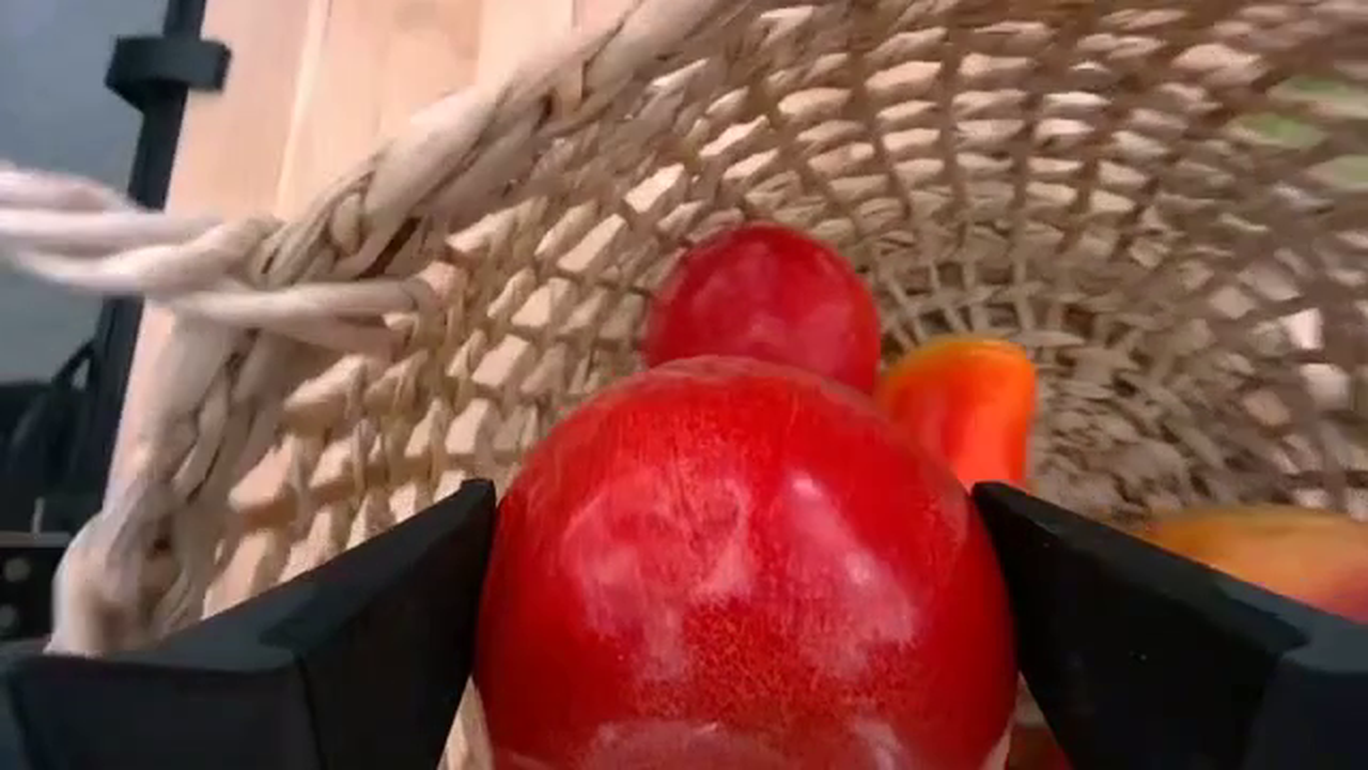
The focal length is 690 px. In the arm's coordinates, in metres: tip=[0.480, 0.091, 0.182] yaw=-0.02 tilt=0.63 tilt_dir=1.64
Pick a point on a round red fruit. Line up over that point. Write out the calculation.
Round red fruit: pixel (744, 561)
Going straight down, the gripper lands at: (745, 506)
Error right in the picture ≈ -0.001 m
Error up in the picture ≈ -0.010 m
Picture right, in the arm's axes = (cos(yaw), sin(yaw)) = (cos(-0.02), sin(-0.02)) = (1.000, -0.020)
Picture up, in the arm's axes = (-sin(yaw), cos(yaw)) = (0.020, 1.000)
Move = error right × picture right + error up × picture up = -0.001 × (1.000, -0.020) + (-0.010) × (0.020, 1.000) = (-0.001, -0.010) m
Target = tip + move = (0.480, 0.091) + (-0.001, -0.010) = (0.479, 0.081) m
Length of the move = √((-0.001)² + (-0.010)²) = 0.010 m
Lined up to begin with (within 0.02 m)? 0.010 < 0.02, so yes
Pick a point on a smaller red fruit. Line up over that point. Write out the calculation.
Smaller red fruit: pixel (762, 300)
Going straight down, the gripper lands at: (745, 506)
Error right in the picture ≈ 0.010 m
Error up in the picture ≈ 0.073 m
Picture right, in the arm's axes = (cos(yaw), sin(yaw)) = (cos(-0.02), sin(-0.02)) = (1.000, -0.020)
Picture up, in the arm's axes = (-sin(yaw), cos(yaw)) = (0.020, 1.000)
Move = error right × picture right + error up × picture up = 0.010 × (1.000, -0.020) + 0.073 × (0.020, 1.000) = (0.011, 0.073) m
Target = tip + move = (0.480, 0.091) + (0.011, 0.073) = (0.491, 0.164) m
Length of the move = √(0.011² + 0.073²) = 0.074 m
Lined up to begin with (within 0.02 m)? 0.074 ≥ 0.02, so no
